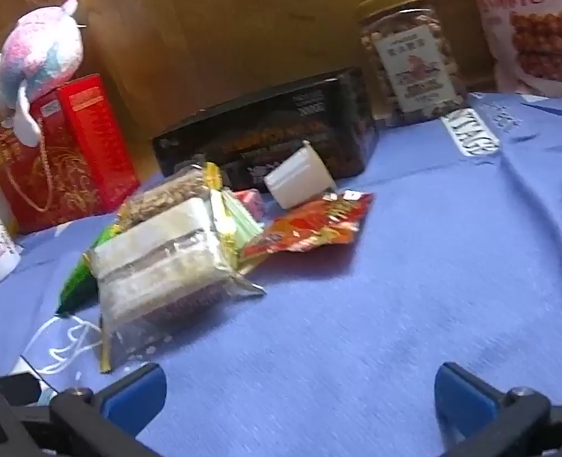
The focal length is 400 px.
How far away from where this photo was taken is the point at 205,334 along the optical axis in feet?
0.71

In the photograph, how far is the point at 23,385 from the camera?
0.573ft

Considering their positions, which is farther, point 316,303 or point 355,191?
point 355,191

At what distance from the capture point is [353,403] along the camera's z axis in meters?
0.15

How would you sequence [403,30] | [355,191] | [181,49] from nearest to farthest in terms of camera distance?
[355,191] → [403,30] → [181,49]

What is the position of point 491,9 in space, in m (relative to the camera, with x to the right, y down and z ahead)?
(0.233, -0.256, 0.373)

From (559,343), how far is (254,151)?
0.29 metres

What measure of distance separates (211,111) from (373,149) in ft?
0.68

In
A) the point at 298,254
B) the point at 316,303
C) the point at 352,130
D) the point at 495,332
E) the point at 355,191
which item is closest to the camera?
the point at 495,332

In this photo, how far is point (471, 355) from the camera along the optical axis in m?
0.14

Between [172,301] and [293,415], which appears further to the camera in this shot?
[172,301]

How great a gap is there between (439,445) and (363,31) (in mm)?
426

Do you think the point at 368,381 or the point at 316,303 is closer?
the point at 368,381

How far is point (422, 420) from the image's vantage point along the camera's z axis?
0.424 feet

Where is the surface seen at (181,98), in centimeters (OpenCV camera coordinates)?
(-14.7, -19.4, 57.6)

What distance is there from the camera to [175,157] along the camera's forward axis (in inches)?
15.50

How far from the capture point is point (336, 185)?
0.34 m

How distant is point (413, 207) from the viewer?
25.6cm

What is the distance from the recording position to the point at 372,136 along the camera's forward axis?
39.5 cm

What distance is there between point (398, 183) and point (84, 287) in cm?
25.7

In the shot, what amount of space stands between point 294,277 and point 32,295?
0.984ft

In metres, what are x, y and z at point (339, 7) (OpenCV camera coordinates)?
(0.073, -0.291, 0.479)

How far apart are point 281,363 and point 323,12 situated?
1.526ft
